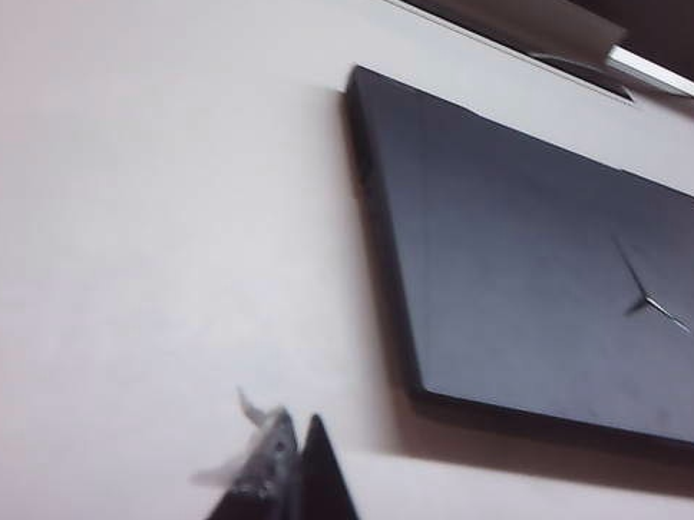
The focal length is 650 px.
(1) Is the gripper currently to the right of the small emblem located at (648, 302), so that it must move left? (yes/no)
Solution: no
(2) how much further forward from the fingertips to the small emblem located at (648, 302)
Solution: 25.0 cm
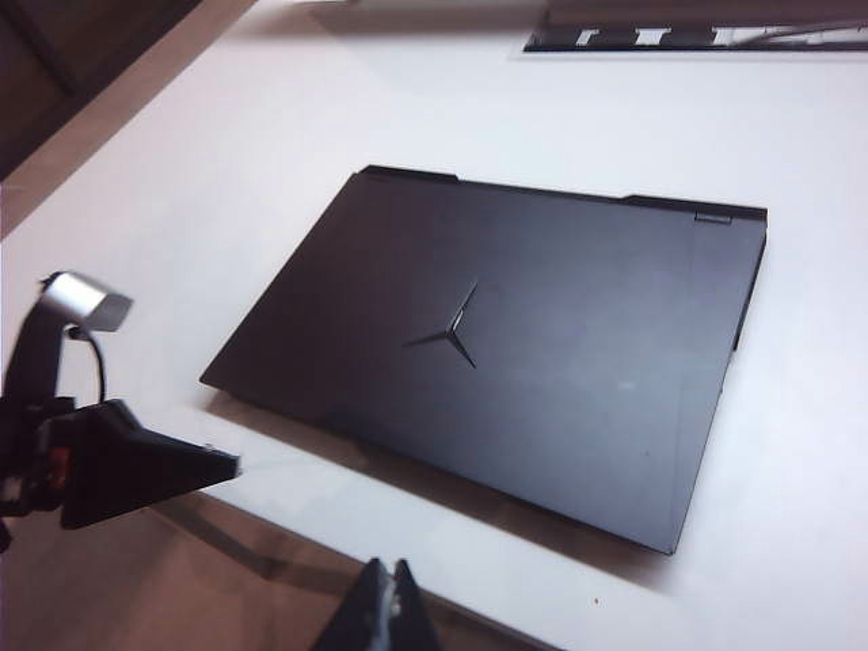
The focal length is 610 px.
(3) Is the gripper currently to the right of the lid located at (503, 341), so that it must move left? (yes/no)
Solution: no
(4) how much further forward from the fingertips to the lid located at (503, 341)
Solution: 29.7 cm
